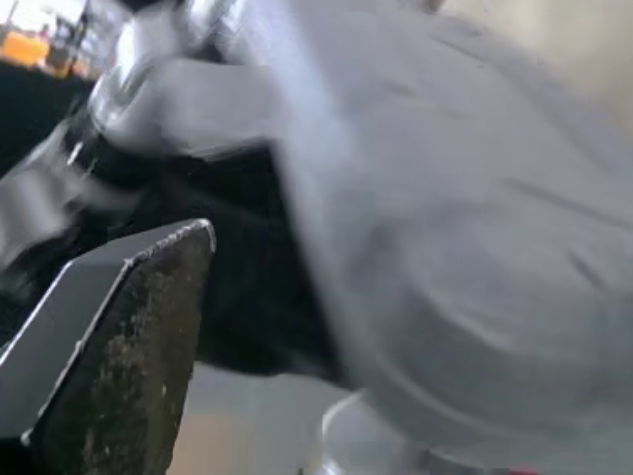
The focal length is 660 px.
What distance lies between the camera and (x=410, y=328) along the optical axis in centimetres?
8.3

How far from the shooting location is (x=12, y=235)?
0.323m

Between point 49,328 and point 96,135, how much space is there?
0.779 ft

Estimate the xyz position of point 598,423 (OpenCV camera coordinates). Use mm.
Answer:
(38, 25, 86)

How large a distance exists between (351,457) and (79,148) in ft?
0.872

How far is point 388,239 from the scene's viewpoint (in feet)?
0.298

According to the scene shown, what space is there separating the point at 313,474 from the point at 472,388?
0.399 m

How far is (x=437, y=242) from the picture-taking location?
8.7 centimetres

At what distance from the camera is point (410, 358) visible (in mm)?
84

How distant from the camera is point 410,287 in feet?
0.274

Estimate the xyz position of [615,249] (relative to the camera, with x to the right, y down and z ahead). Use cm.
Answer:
(4.3, 0.2, 9.1)

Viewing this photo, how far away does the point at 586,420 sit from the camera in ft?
0.278

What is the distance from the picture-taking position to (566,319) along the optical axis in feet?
0.270

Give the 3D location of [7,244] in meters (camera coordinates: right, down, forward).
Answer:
(-0.146, 0.003, 0.324)

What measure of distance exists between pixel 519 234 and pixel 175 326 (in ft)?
0.156

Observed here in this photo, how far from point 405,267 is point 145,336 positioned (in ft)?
0.107

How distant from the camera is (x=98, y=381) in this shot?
67 mm
